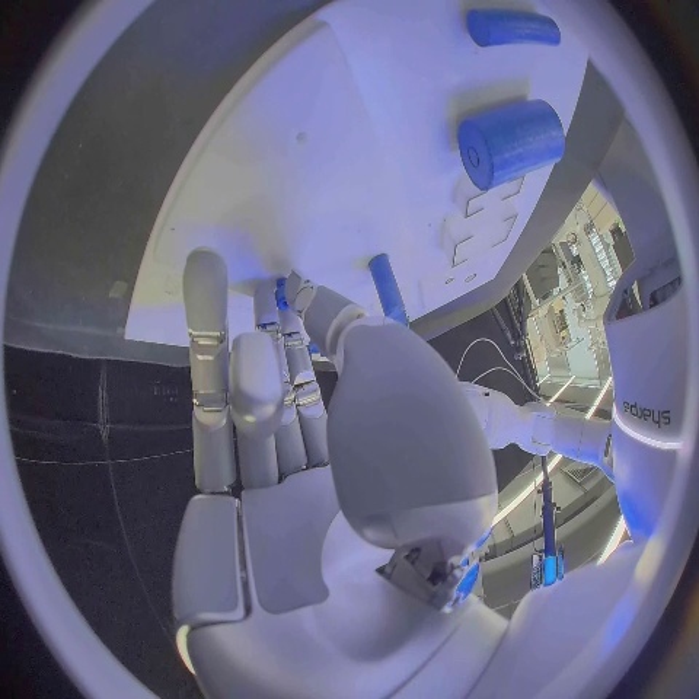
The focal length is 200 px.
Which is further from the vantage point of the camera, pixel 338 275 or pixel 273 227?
pixel 338 275

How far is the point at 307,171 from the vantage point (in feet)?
0.255

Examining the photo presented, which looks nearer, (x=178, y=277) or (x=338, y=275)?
(x=178, y=277)

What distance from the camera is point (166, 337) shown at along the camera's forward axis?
0.153 m

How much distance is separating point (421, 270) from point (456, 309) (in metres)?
0.331

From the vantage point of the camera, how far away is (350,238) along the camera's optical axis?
0.129m

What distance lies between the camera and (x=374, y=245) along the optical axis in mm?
145

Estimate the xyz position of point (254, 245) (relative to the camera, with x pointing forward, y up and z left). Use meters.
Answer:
(0.101, 0.048, 0.051)

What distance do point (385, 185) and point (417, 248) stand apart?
7.9cm

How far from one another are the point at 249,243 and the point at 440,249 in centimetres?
17.5

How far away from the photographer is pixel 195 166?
0.052 metres

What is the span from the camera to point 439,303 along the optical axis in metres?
0.340

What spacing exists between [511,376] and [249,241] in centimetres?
95.9

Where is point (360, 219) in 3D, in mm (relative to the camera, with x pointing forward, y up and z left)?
(117, 68, -12)

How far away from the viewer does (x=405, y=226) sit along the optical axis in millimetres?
136

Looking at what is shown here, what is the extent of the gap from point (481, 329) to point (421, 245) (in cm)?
75.0

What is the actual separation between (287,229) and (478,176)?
11.1 cm

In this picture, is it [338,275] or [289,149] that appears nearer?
[289,149]

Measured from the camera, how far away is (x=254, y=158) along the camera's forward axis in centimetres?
6.1

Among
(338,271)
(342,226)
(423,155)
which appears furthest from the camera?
(338,271)

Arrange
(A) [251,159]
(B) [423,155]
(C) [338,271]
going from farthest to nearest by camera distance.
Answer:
(C) [338,271]
(B) [423,155]
(A) [251,159]

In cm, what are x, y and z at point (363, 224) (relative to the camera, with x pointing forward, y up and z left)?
(12.2, 6.7, -1.4)

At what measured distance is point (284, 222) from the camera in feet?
0.320
